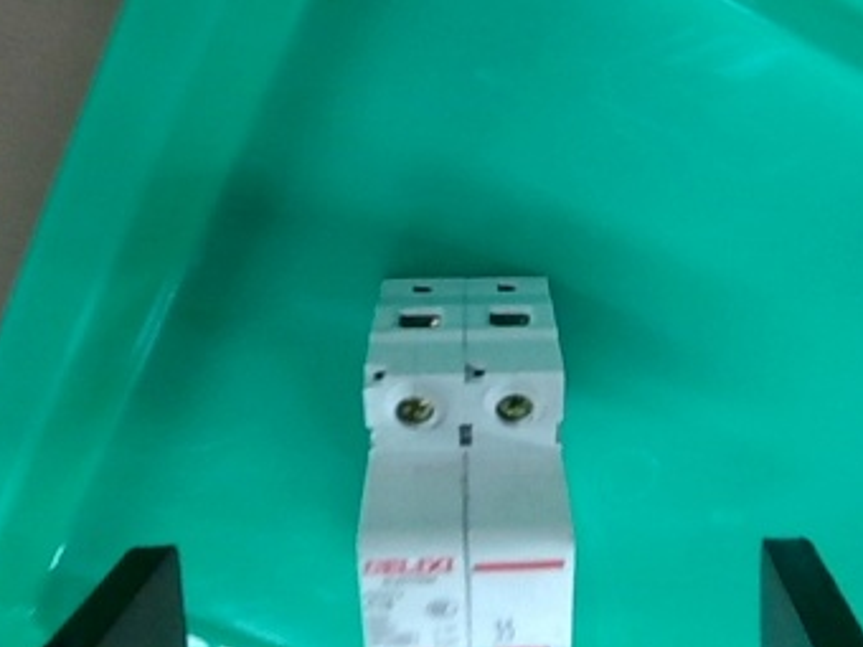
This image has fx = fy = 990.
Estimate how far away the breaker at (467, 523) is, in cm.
16.3
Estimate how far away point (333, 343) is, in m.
0.214
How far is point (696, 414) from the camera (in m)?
0.227
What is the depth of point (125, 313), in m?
0.195
